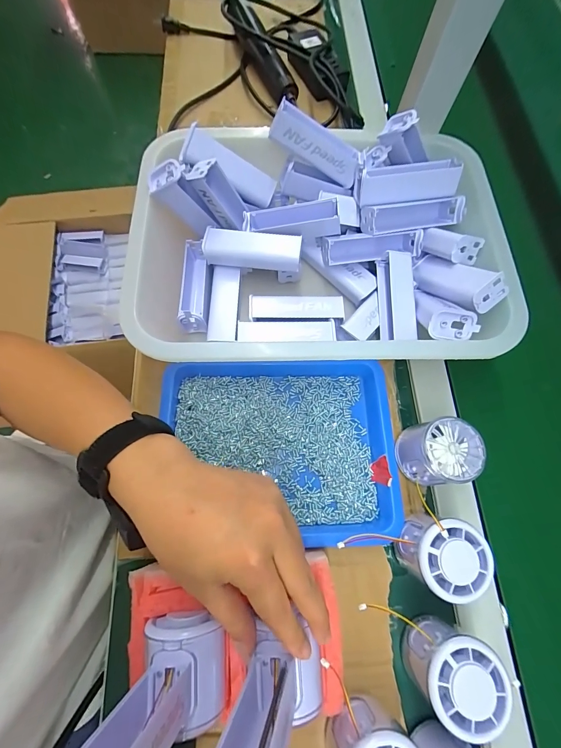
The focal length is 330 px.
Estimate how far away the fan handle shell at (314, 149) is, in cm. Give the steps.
Endpoints: (274, 116), (357, 173)
Actual span ≈ 10.4 cm
Span in pixels = √((357 − 274)² + (173 − 116)²) = 101 px
Depth = focal length × actual span ÷ span in pixels = 330 × 10.4 ÷ 101 = 34.0 cm
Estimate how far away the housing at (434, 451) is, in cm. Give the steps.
Endpoints: (394, 451), (485, 451)
Actual span ≈ 8.4 cm
Span in pixels = 485 − 394 = 91 px
Depth = focal length × actual span ÷ span in pixels = 330 × 8.4 ÷ 91 = 30.5 cm
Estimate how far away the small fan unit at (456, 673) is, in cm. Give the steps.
Endpoints: (418, 616), (498, 736)
Actual span ≈ 11.0 cm
Span in pixels = √((498 − 418)² + (736 − 616)²) = 144 px
Depth = focal length × actual span ÷ span in pixels = 330 × 11.0 ÷ 144 = 25.2 cm
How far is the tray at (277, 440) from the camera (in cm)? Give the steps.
Endpoints: (159, 417), (390, 417)
Actual span ≈ 21.8 cm
Span in pixels = 390 − 159 = 231 px
Depth = focal length × actual span ÷ span in pixels = 330 × 21.8 ÷ 231 = 31.1 cm
